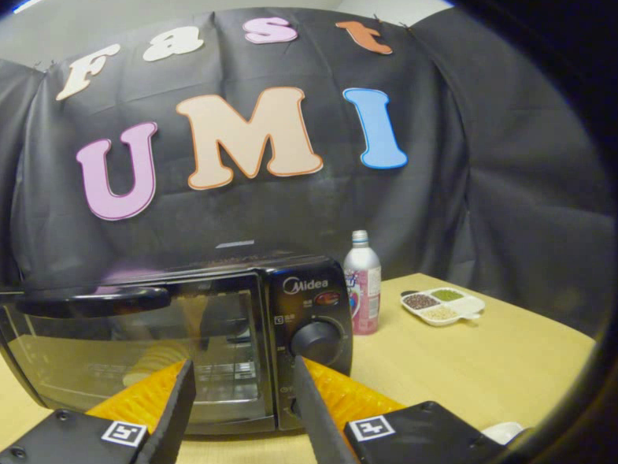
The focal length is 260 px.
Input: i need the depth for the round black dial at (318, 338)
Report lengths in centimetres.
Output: Looks like 15.0 cm.
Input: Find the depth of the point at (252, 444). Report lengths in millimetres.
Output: About 166 mm.
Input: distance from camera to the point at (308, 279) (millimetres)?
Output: It's roughly 156 mm from the lens.
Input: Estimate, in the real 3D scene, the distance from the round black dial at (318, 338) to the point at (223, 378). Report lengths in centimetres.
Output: Close to 8.3 cm.
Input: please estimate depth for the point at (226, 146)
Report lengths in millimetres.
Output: That's 610 mm.
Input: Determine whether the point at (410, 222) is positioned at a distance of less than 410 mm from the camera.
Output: No
